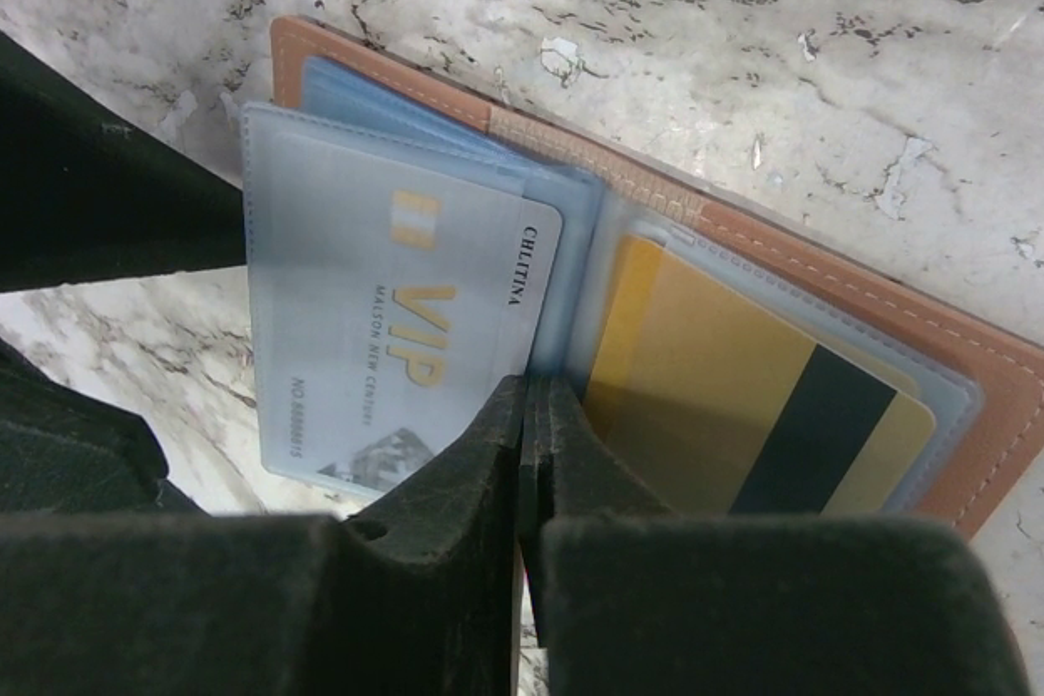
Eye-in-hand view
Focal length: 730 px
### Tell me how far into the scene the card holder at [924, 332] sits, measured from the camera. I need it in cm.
About 10.5 cm.

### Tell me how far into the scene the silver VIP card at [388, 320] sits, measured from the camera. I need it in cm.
About 14.9 cm.

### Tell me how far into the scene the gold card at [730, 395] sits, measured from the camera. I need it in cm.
About 12.1 cm.

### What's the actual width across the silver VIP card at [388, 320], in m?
About 0.061 m.

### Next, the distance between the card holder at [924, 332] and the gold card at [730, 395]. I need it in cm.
About 3.2 cm.

